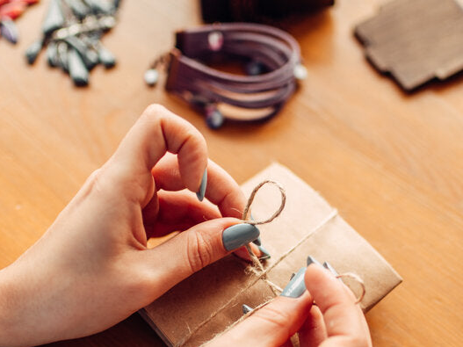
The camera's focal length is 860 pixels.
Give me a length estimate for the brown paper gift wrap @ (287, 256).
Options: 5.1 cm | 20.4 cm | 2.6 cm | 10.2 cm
10.2 cm

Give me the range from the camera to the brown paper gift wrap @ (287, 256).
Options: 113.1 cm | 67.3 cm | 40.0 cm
40.0 cm

